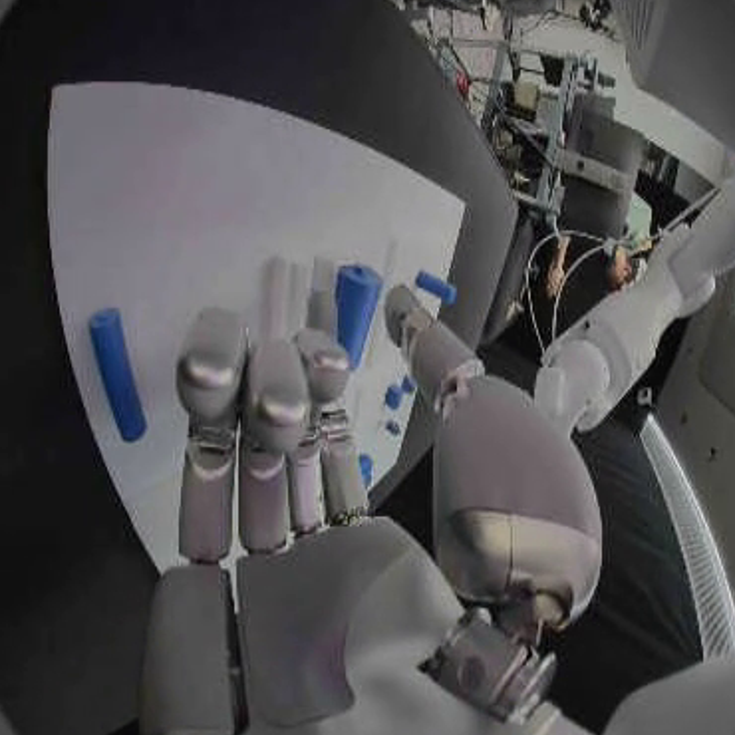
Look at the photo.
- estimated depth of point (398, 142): 18.5 centimetres
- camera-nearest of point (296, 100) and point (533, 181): Point (296, 100)
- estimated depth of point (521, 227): 122.3 centimetres
